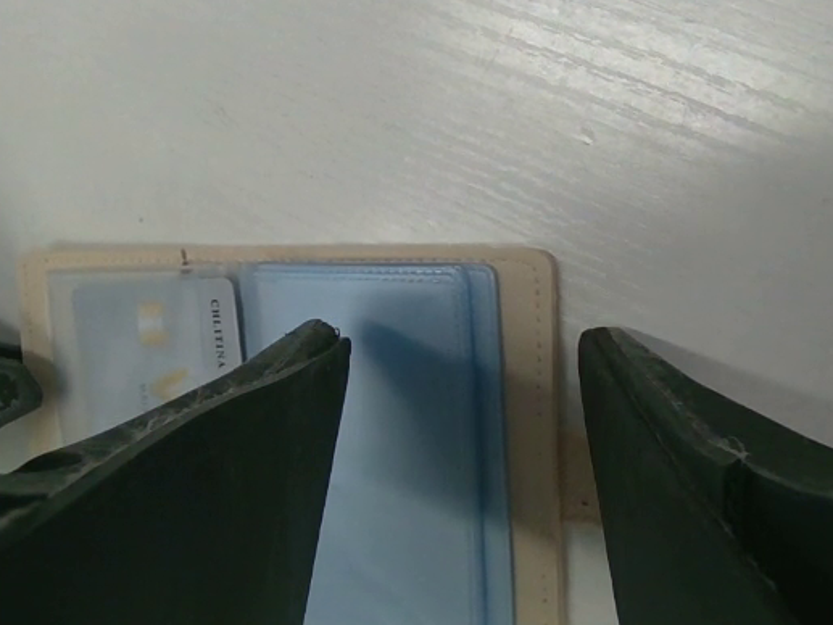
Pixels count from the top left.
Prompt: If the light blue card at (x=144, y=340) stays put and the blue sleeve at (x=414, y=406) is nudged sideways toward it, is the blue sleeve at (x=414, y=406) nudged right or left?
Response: Left

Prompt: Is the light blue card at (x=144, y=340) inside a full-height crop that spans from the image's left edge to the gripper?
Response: Yes

